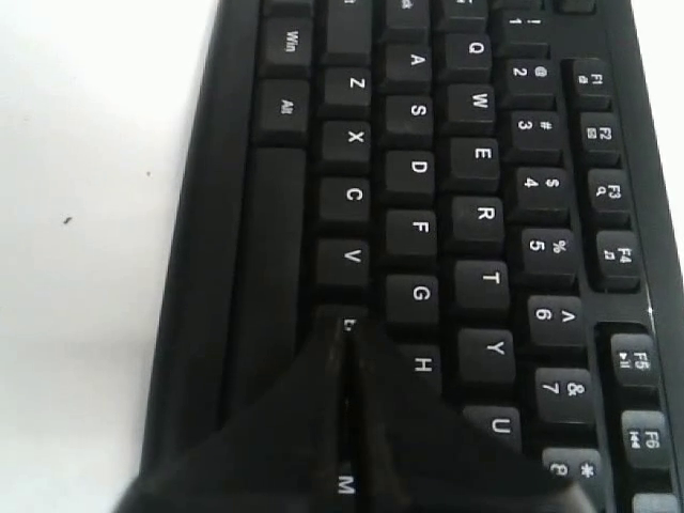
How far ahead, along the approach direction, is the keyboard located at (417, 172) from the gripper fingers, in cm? 4.9 centimeters along the approach axis.
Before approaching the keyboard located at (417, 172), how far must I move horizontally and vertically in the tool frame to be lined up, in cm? It's 2.1 centimeters right and 3.7 centimeters up in the gripper's frame.
